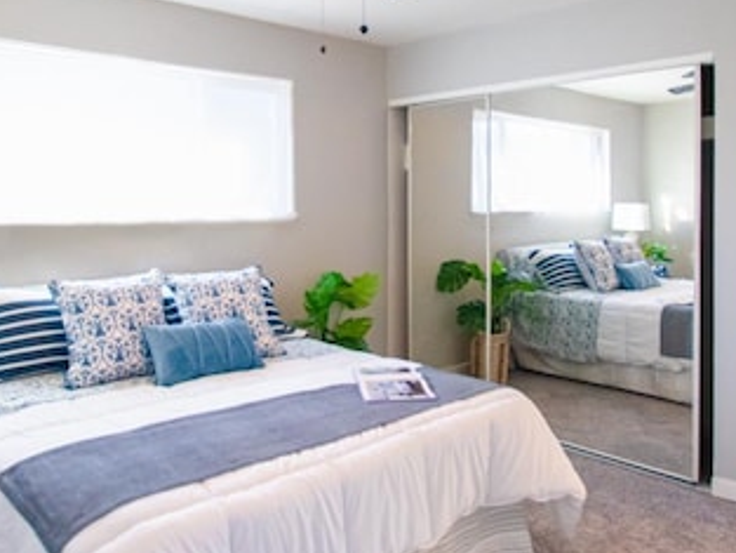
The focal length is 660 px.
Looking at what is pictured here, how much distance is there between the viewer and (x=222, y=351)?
279 centimetres

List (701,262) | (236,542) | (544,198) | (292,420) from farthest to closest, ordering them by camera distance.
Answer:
(544,198)
(701,262)
(292,420)
(236,542)

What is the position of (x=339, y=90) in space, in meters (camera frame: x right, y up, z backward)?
(-0.19, 1.24, -4.27)

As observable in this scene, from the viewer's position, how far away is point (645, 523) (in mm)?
2940

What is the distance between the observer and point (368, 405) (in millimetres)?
2338

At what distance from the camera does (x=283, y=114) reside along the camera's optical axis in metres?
4.06

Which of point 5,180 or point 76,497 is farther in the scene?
point 5,180

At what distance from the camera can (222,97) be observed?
148 inches

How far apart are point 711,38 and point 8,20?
328 centimetres

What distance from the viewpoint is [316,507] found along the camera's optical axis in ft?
6.03

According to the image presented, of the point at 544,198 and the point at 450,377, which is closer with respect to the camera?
the point at 450,377

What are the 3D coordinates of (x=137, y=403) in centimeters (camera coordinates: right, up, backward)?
(-81, -43, -239)

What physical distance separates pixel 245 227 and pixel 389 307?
129cm

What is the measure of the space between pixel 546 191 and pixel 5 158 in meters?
2.86

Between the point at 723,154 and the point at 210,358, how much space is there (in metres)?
2.47

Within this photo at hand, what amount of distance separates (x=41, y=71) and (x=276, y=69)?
1342mm

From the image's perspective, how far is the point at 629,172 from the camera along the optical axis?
11.3 feet

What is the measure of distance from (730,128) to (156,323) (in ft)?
8.91

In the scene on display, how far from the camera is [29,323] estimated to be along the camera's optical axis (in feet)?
8.78

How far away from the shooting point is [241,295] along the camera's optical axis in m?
3.13

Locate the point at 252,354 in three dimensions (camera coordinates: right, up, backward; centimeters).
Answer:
(-49, -32, -287)

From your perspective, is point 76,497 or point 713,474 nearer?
point 76,497

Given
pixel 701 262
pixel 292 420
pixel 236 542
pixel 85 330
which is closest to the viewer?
pixel 236 542
